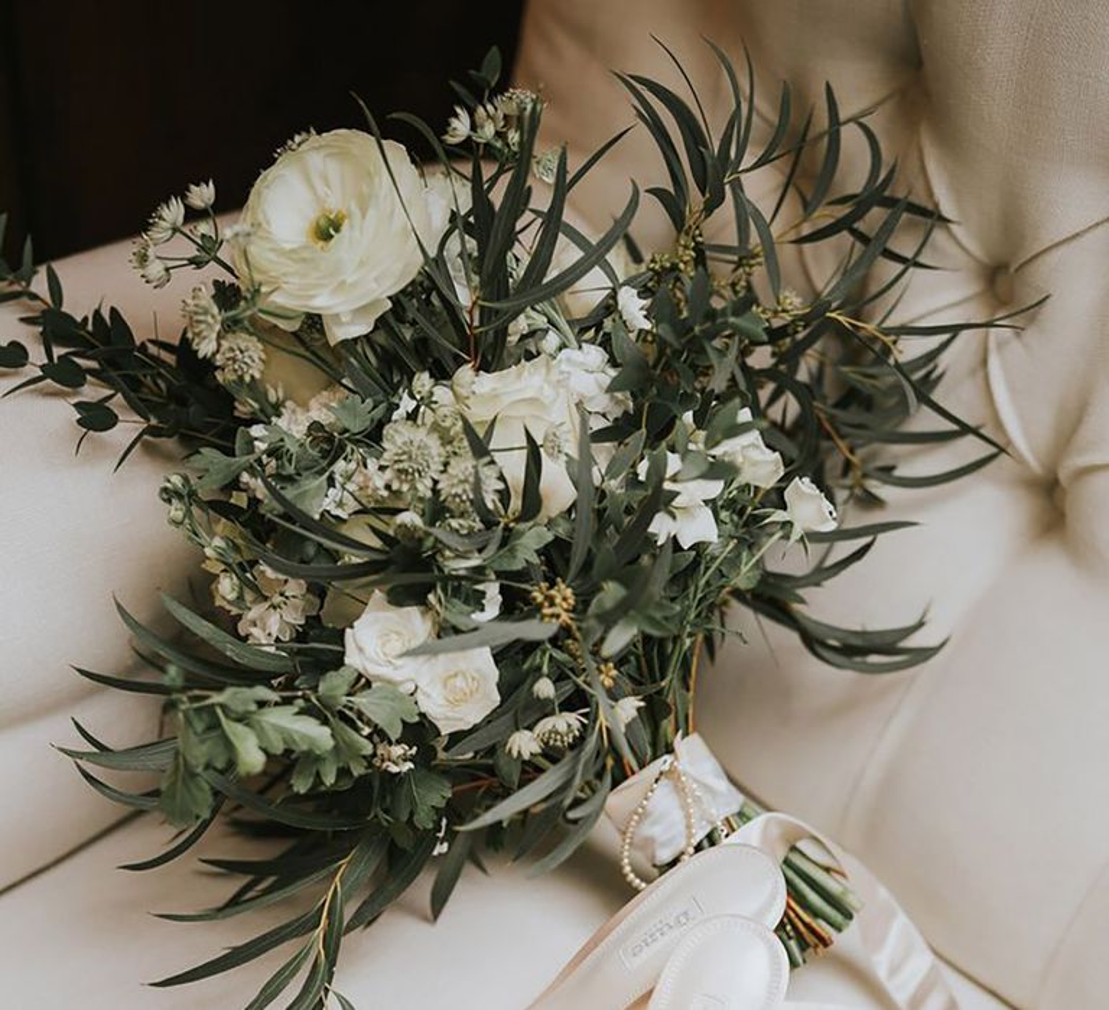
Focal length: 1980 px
1. Would the pearl strap be more than 60 inches from the camera in this shot?
a. No b. Yes
a.
2. How far off is the white ranunculus flower at (337, 230) from whoever took this picture?
a. 31.3 inches b. 17.5 inches c. 9.8 inches
a.
3. If you measured straight from the white ranunculus flower at (337, 230) to the white ribbon wrap at (672, 805) with a ruler, what would you get?
a. 22.8 inches b. 11.7 inches c. 6.0 inches d. 3.1 inches
b.
4. What's the distance between the pearl strap at (688, 810) and the spot at (457, 289)?
a. 10.1 inches b. 17.4 inches
a.
